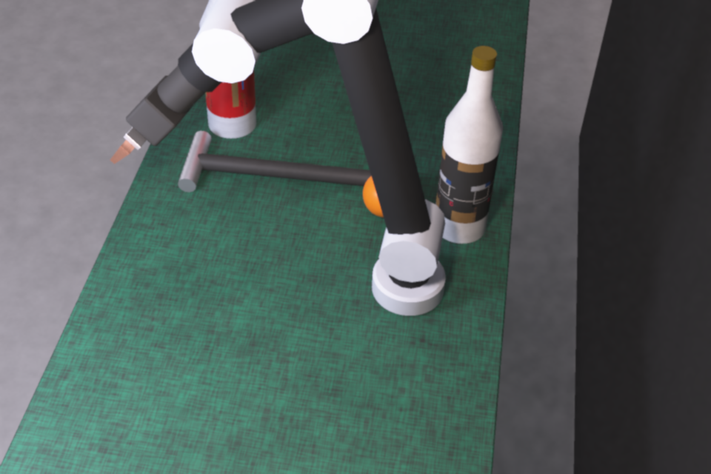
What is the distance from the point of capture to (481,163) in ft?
4.516

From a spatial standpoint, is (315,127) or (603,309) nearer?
(315,127)

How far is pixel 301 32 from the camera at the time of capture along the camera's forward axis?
44.97 inches

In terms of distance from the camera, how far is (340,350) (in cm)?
134.0

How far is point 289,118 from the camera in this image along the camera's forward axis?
1667 mm

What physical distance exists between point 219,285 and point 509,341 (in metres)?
1.059

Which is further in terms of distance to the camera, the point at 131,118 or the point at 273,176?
the point at 273,176

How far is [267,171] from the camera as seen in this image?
1.551 metres

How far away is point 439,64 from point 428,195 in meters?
0.333

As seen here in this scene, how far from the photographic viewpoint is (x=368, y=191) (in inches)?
58.35

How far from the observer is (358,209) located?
1526 millimetres

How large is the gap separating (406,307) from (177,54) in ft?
6.127

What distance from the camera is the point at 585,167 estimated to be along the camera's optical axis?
258.5 centimetres

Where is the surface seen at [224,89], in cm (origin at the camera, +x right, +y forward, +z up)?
(-19.7, 156.1, 22.1)

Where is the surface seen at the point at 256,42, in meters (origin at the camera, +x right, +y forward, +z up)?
(-0.112, 1.175, 0.219)

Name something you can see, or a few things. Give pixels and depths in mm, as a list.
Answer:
- hammer [260, 167]: 1551 mm

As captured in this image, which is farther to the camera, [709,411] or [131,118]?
[131,118]

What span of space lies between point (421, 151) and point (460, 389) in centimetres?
45.4
